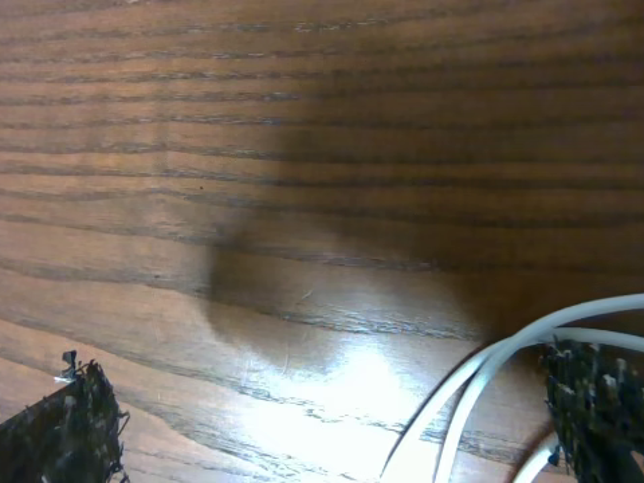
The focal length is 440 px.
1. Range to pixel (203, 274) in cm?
I'd estimate 12.0 centimetres.
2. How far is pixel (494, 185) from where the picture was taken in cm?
That's 9.7 centimetres.
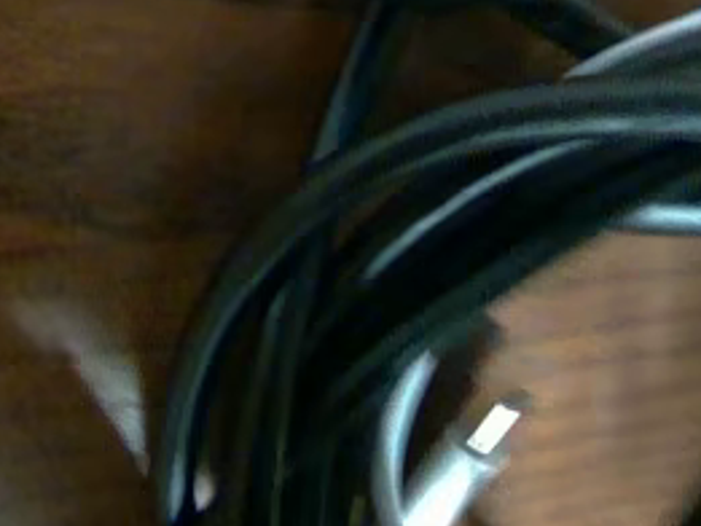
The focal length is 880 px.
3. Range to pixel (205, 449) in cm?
I'd estimate 9.0 centimetres.
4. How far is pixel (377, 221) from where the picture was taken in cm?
That's 8.7 centimetres.
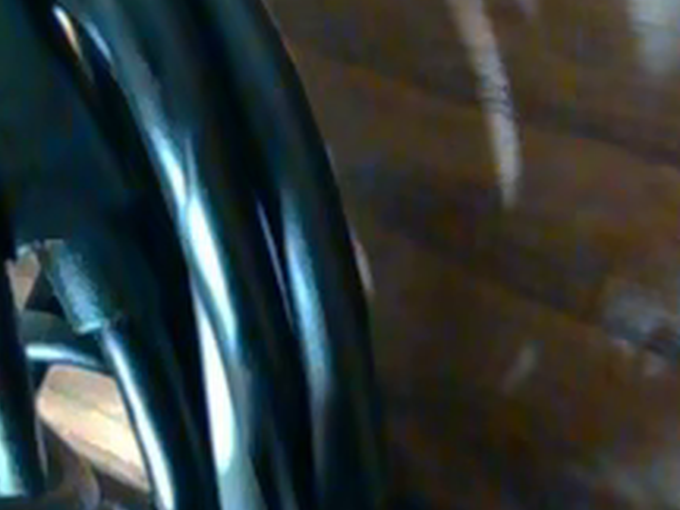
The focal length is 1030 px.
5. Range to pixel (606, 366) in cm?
I'd estimate 7.6 centimetres.
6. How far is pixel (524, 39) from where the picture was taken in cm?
That's 6.9 centimetres.
